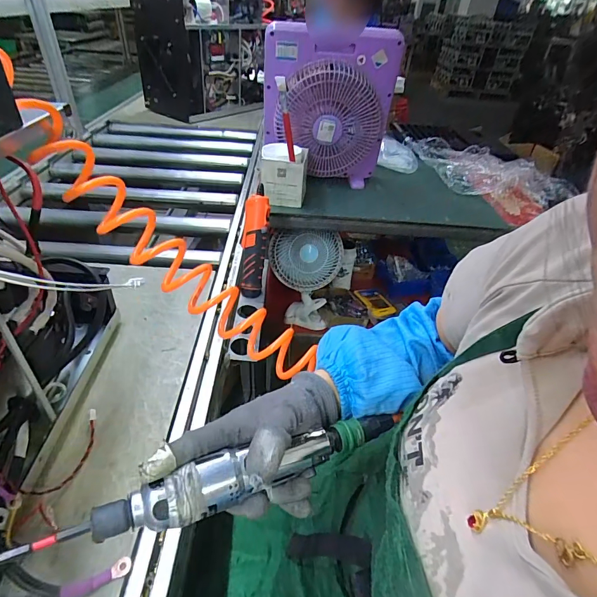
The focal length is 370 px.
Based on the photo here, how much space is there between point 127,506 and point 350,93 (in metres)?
0.92

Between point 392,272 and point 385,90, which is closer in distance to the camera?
point 385,90

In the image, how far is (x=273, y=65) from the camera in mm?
857

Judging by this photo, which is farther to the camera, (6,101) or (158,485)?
(6,101)

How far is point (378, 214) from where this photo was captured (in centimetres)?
92.0

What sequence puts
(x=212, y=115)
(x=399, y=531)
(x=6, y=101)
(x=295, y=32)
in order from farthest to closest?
(x=212, y=115), (x=295, y=32), (x=6, y=101), (x=399, y=531)

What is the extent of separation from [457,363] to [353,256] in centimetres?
98.5

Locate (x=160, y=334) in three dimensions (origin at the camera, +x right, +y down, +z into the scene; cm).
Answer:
(-22.5, 5.9, 60.0)

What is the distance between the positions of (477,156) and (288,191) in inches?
29.25

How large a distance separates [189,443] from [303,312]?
89.1 cm

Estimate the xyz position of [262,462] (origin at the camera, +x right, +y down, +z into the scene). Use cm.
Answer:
(-2.6, 11.4, 25.9)

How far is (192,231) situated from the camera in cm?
91.7

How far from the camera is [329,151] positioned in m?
0.96

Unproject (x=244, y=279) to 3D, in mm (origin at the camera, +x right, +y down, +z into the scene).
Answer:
(-104, -38, 718)

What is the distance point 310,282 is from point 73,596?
853mm

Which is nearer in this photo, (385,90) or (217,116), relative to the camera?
(385,90)

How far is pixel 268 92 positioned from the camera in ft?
2.99

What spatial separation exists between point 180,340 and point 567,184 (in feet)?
3.76

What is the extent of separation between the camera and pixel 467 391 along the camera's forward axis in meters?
0.26

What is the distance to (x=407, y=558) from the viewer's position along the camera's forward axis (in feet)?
0.76

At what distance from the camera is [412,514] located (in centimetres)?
24.4

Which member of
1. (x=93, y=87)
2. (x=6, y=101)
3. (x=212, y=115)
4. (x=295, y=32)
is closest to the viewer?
(x=6, y=101)

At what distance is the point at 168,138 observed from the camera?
1.34 metres
